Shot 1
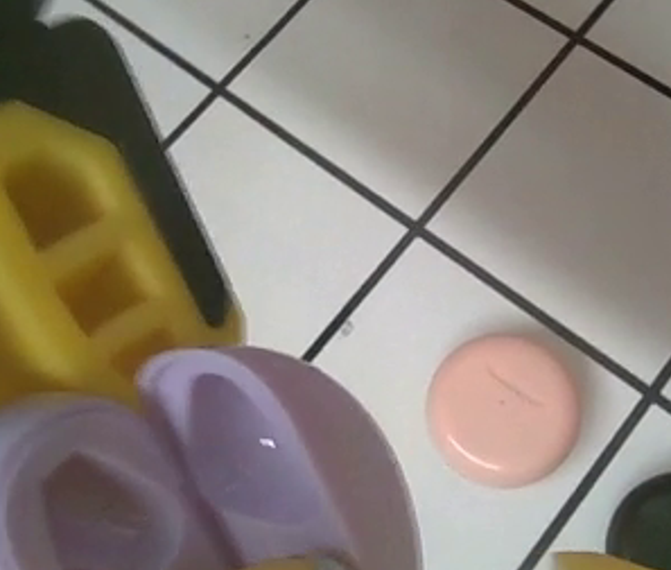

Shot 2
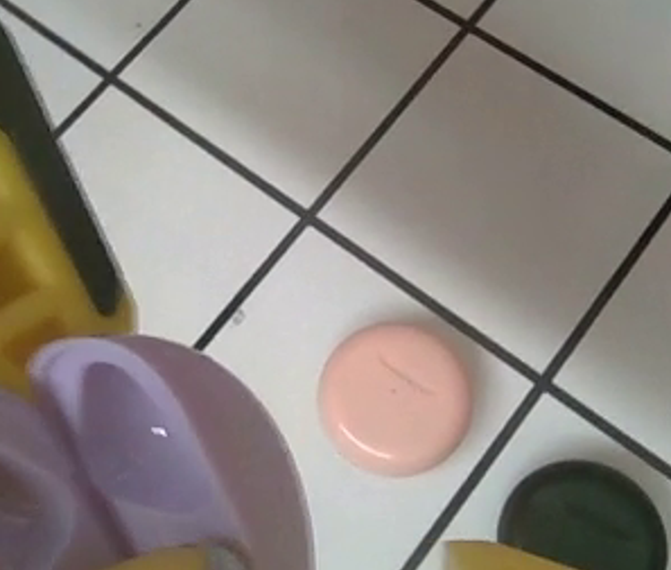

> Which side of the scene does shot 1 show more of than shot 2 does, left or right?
left
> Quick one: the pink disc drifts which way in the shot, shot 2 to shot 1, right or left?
right
